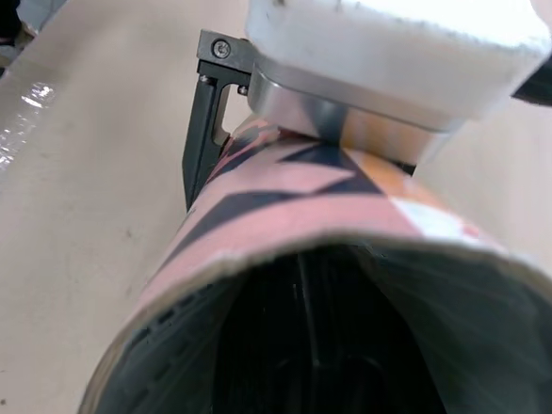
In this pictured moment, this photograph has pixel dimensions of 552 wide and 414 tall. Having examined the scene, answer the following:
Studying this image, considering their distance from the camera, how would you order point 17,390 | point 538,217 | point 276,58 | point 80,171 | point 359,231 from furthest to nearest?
point 538,217 → point 80,171 → point 17,390 → point 276,58 → point 359,231

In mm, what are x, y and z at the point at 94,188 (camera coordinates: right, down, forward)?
(-81, -8, 162)

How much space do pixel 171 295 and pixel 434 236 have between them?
0.03 meters

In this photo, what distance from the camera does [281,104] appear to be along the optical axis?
0.07m

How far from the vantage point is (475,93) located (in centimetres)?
6.2

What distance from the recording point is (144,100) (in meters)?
0.18

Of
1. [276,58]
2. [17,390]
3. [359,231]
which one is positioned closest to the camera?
[359,231]

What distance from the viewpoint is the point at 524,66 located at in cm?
6.0

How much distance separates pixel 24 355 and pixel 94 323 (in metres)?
0.03

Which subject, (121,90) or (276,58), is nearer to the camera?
(276,58)

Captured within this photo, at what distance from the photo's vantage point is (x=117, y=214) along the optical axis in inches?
6.35

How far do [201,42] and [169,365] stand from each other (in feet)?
0.29

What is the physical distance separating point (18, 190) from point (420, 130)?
0.16 metres

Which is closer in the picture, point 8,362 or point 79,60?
point 8,362

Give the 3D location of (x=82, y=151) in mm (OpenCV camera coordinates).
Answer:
(-88, -25, 166)

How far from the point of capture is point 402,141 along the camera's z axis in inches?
2.69

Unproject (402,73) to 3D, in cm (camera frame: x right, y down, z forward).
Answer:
(2.1, -2.2, 6.1)

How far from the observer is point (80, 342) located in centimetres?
13.9

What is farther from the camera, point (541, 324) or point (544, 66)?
point (544, 66)

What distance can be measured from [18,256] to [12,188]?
29mm

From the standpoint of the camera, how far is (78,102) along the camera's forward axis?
0.569ft

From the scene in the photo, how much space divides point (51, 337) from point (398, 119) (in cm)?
14.4

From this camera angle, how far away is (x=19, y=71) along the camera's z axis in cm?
16.9
